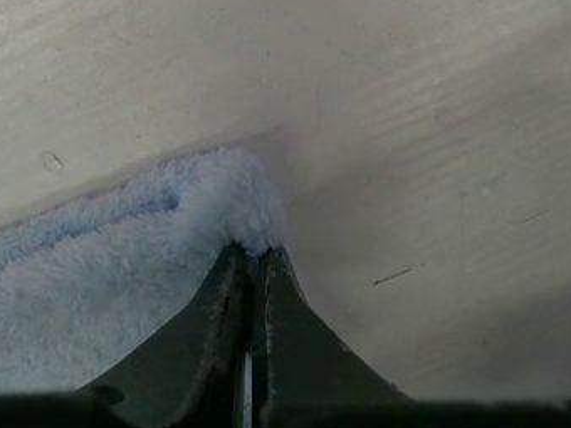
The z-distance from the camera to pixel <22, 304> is 160 mm.
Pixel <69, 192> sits 151 mm from the camera.
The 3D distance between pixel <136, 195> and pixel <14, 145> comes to 30 mm.
